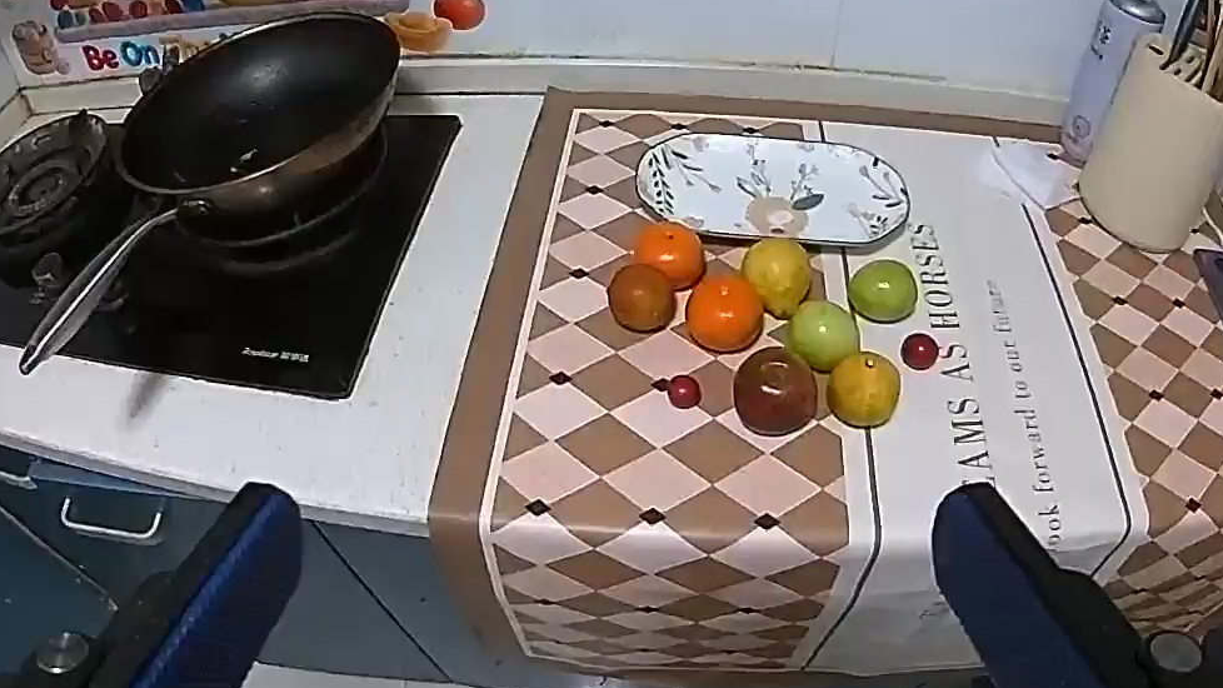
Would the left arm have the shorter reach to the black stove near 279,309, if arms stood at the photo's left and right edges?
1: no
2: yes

2: yes

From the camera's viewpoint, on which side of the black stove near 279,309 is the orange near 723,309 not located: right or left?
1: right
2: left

2: left

